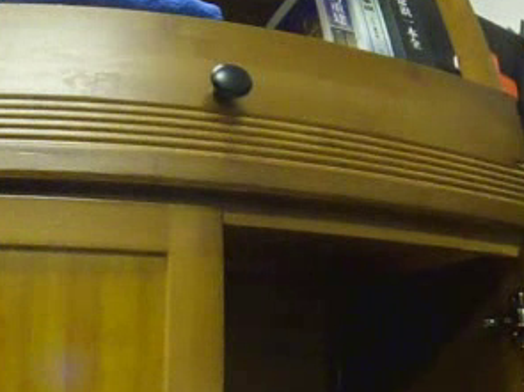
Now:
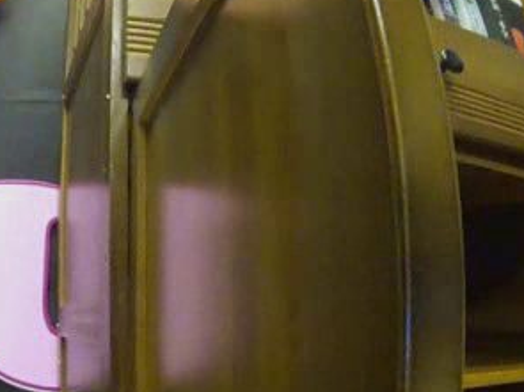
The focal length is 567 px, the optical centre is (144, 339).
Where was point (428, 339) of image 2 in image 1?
moved
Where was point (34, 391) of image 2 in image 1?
out of view
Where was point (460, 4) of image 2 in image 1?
[357, 13]
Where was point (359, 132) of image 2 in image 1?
moved
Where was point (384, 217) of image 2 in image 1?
moved
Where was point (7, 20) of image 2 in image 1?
out of view
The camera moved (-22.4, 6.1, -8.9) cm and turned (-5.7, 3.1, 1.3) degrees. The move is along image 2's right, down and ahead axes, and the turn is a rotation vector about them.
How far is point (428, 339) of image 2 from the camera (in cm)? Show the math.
Match in image 1: it moved, so can't triangulate
Estimated depth: about 9.6 cm
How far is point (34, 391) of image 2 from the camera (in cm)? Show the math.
Match in image 1: out of view, so can't triangulate
Estimated depth: about 69.0 cm
